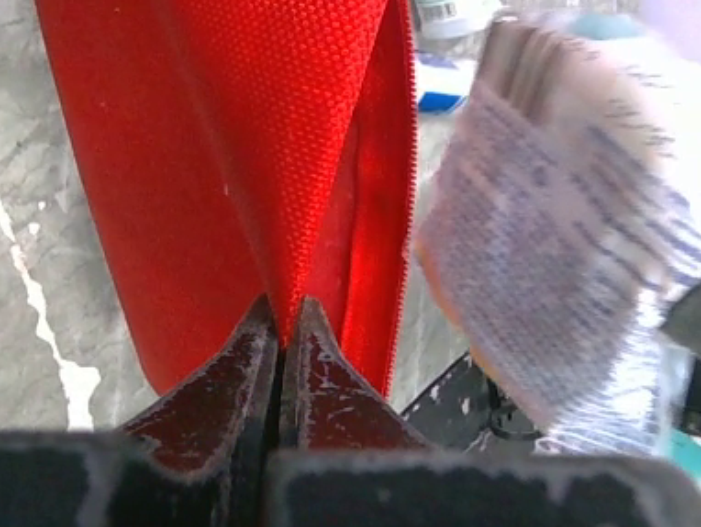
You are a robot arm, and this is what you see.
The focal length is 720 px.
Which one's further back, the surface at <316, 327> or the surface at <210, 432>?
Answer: the surface at <316, 327>
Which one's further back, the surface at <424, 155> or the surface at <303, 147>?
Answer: the surface at <424, 155>
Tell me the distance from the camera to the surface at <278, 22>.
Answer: 11.0 cm
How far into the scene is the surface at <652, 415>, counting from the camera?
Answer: 11.9 cm
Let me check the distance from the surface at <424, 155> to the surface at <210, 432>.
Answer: 35.9 cm
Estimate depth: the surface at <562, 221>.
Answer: 11.4 cm
